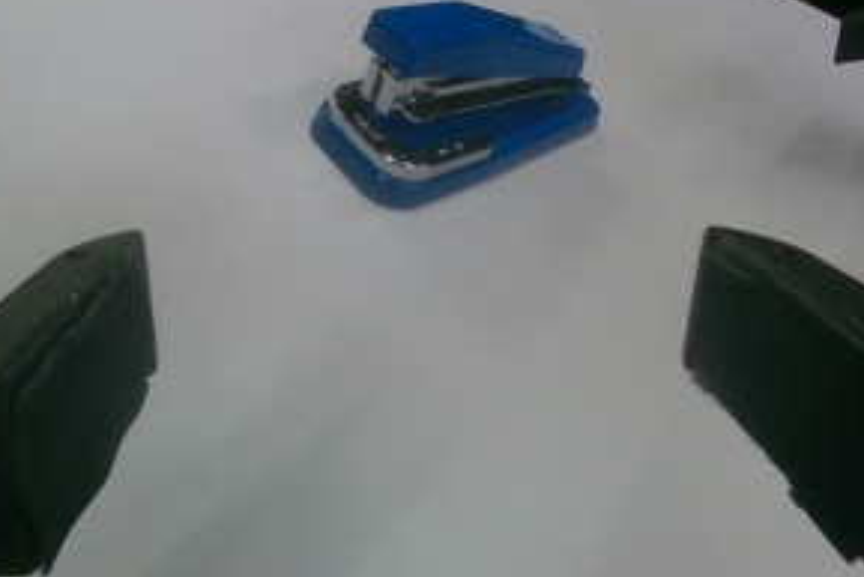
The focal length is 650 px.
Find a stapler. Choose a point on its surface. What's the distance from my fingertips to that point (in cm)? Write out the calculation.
Where the fingertips would meet: pixel (411, 264), depth ≈ 11.4 cm
Stapler: pixel (467, 100), depth ≈ 24.7 cm
Forward = object depth - fingertip depth = 24.7 - 11.4 = 13.3 cm
Right of the fingertips ≈ 3.3 cm
Down from the fingertips ≈ -5.4 cm
Straight-line distance = √(forward² + right² + down²) = √(13.3² + 3.3² + (-5.4)²) = 14.7 cm
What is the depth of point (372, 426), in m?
0.172
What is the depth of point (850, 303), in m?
0.070
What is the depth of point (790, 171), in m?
0.319
